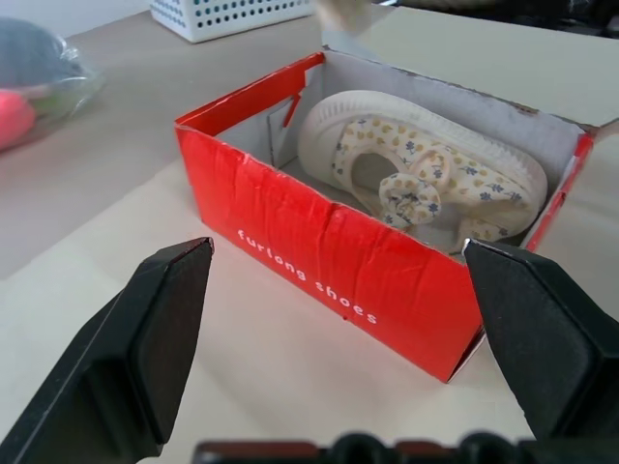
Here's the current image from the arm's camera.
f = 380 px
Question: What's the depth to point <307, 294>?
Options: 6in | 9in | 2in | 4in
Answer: 9in

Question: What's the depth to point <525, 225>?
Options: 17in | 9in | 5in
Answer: 9in

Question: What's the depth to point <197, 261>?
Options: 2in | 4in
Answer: 4in

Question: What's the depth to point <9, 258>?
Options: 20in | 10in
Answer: 10in

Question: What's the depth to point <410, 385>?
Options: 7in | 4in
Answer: 7in

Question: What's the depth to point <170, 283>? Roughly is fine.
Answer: 3in

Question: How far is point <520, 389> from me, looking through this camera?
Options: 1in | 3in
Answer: 3in

